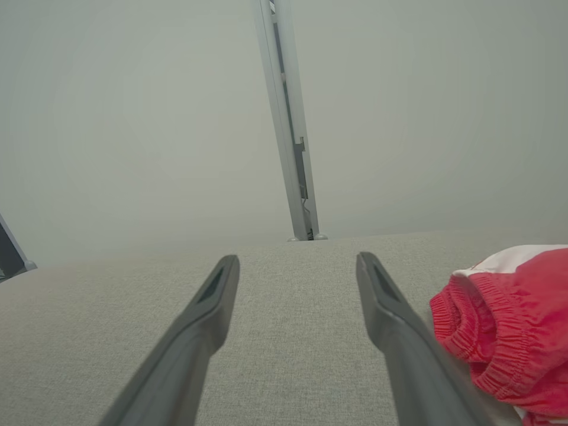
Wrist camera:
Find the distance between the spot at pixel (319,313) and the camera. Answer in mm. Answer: 291
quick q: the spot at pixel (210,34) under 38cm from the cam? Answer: no
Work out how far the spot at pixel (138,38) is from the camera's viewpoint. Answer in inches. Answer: 29.0
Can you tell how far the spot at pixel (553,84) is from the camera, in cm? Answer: 57.6
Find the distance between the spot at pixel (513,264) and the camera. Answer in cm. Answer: 25.4
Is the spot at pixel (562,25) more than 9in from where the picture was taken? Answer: yes
